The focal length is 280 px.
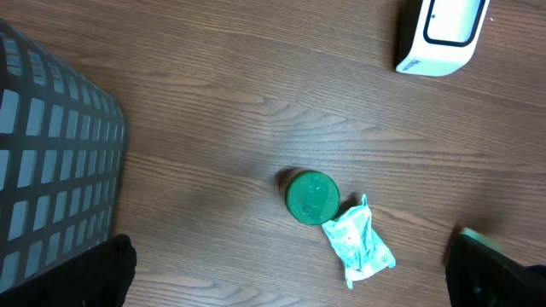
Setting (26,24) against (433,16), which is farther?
(26,24)

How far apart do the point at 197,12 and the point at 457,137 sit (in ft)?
1.466

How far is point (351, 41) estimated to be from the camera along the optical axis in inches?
16.78

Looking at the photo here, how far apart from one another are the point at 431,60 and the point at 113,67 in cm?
45.2

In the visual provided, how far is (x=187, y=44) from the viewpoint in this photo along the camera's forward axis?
1.336 feet

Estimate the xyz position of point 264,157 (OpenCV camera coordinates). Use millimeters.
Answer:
(-14, 5, 414)

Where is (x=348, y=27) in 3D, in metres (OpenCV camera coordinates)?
(0.115, -0.195, 0.426)

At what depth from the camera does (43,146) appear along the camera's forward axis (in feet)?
0.672

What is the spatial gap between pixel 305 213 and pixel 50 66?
0.921 feet

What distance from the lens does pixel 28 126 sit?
0.187m

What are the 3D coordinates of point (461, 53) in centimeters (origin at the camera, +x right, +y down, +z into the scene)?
(25.6, -13.7, 37.4)

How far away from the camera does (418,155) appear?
1.420 feet

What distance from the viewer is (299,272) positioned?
16.43 inches

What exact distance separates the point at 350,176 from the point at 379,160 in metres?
0.052

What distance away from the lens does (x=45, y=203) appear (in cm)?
21.6

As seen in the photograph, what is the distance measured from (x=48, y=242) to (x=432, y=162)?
1.599ft

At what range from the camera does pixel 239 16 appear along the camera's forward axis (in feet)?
1.357

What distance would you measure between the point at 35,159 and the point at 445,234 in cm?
51.8

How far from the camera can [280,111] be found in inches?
16.41

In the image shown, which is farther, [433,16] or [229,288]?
[229,288]
